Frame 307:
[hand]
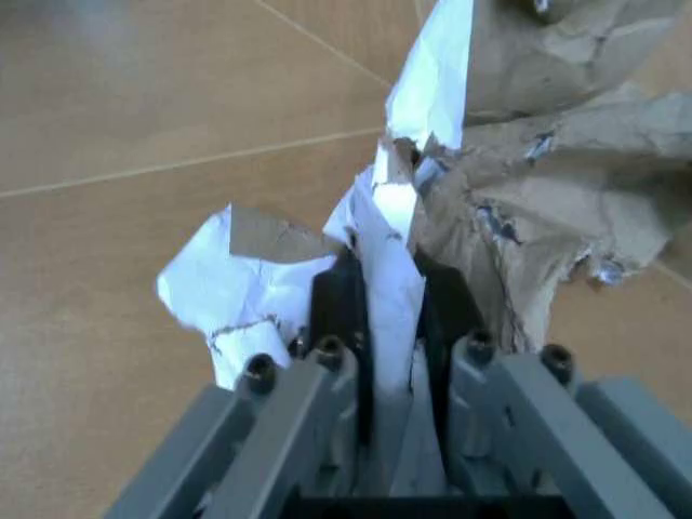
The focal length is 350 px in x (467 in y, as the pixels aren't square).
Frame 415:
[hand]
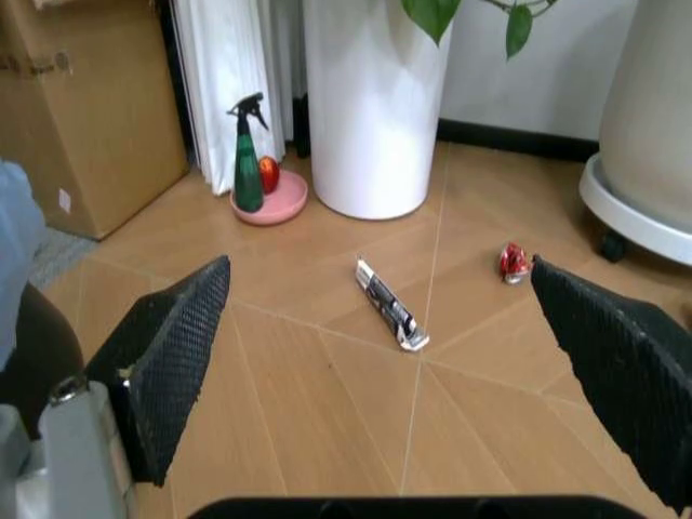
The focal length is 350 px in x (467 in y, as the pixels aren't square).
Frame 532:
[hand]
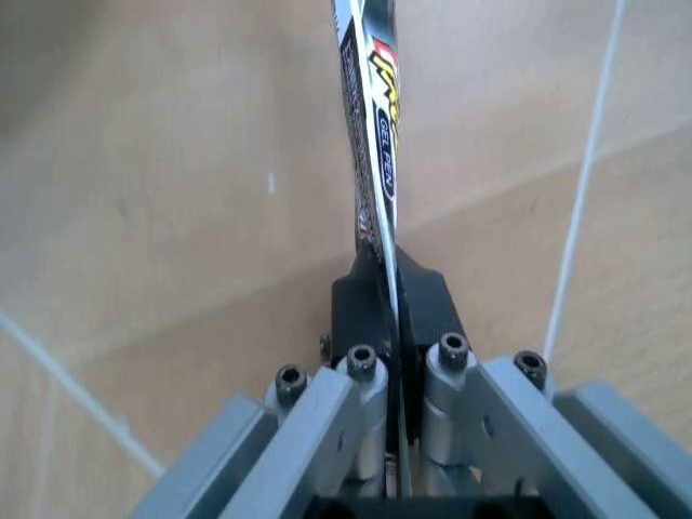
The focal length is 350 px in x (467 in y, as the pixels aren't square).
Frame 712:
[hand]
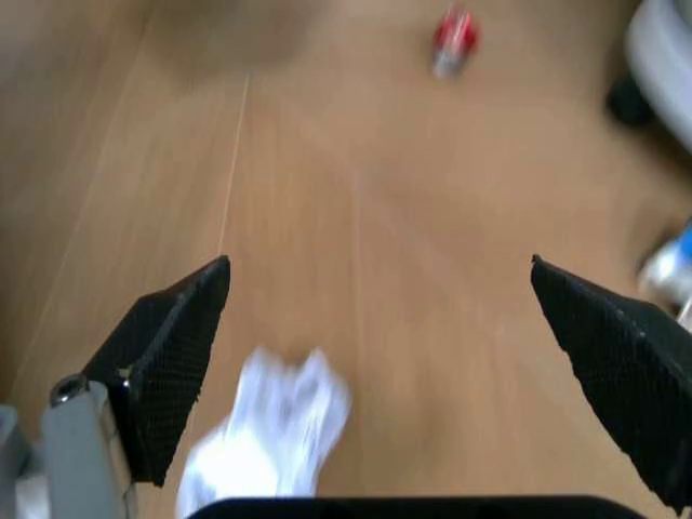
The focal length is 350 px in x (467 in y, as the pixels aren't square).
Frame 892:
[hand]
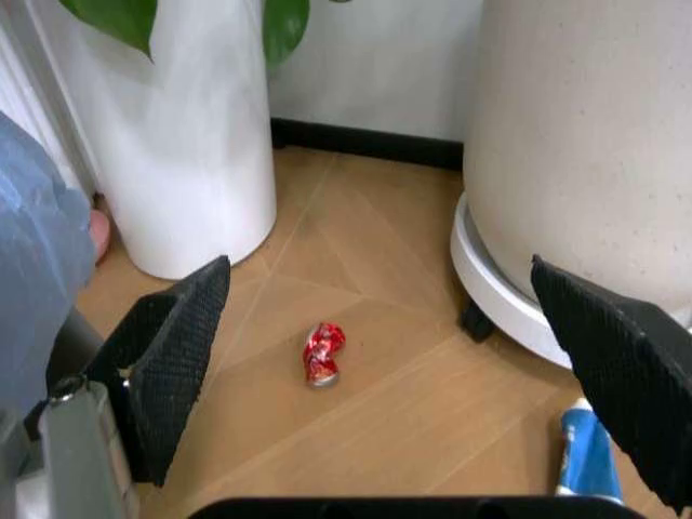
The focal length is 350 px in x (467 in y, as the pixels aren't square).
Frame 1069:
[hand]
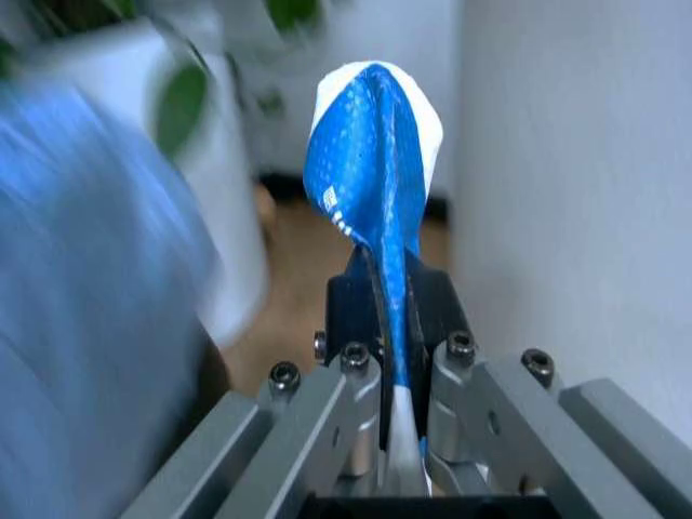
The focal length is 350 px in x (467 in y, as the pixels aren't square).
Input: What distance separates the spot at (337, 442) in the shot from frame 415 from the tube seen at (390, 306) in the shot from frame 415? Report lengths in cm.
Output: 22.8 cm
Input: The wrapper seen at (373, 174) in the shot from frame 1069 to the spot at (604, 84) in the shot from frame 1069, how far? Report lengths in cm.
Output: 12.5 cm
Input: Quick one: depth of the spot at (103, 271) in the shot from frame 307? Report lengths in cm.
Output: 17.5 cm
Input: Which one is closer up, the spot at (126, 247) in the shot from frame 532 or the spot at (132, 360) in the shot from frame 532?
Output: the spot at (132, 360) in the shot from frame 532
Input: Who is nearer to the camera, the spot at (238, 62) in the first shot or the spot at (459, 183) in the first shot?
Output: the spot at (459, 183) in the first shot
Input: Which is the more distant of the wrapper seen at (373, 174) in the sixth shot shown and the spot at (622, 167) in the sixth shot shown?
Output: the spot at (622, 167) in the sixth shot shown
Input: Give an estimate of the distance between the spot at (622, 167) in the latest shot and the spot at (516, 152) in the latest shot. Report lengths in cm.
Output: 6.4 cm
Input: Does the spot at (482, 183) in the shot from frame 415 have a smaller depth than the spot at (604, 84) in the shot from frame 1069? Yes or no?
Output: no
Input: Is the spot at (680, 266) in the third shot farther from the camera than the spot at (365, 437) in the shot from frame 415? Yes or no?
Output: no
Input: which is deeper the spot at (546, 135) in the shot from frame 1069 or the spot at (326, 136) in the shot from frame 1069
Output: the spot at (546, 135) in the shot from frame 1069
